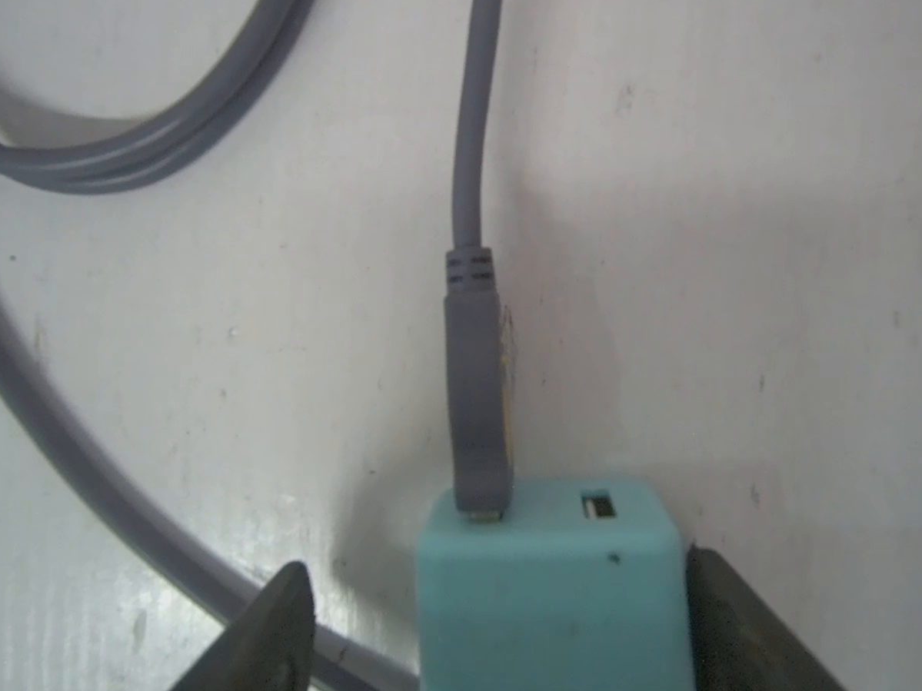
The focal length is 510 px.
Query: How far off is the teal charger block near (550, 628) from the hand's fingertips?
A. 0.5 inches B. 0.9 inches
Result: B.
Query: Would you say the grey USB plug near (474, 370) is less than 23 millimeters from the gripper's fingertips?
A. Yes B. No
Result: B.
